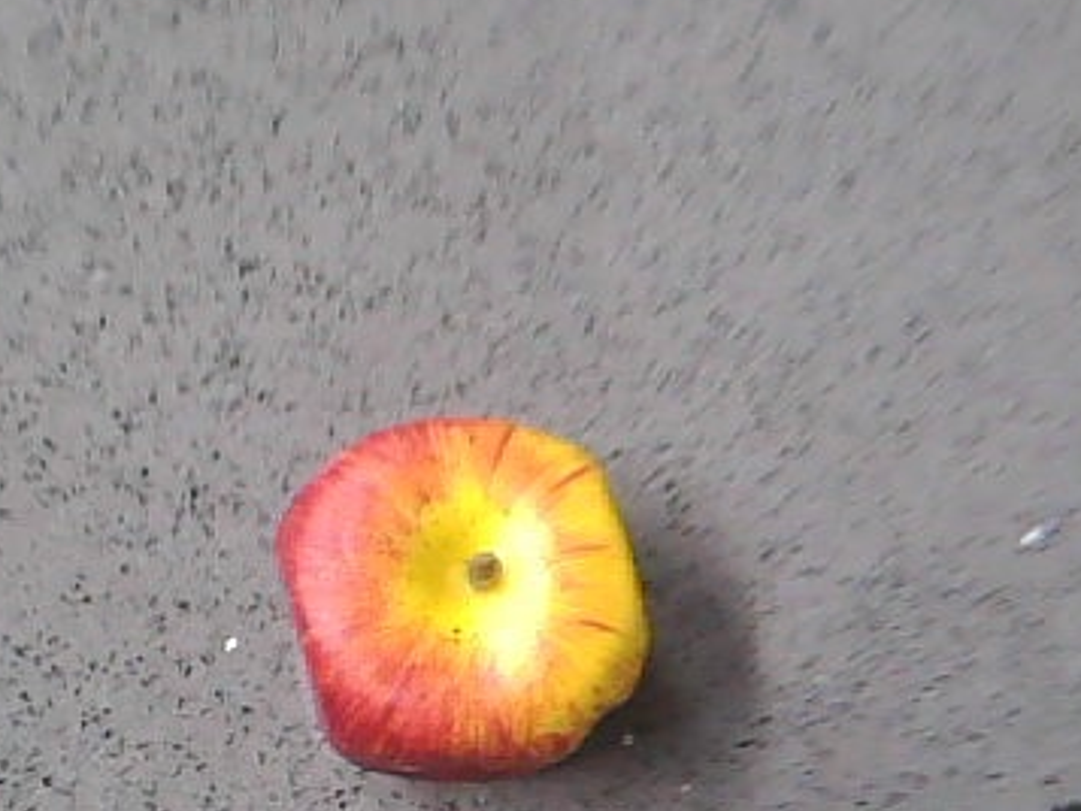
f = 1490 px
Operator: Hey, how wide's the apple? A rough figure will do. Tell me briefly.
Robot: Approximately 6 centimeters.
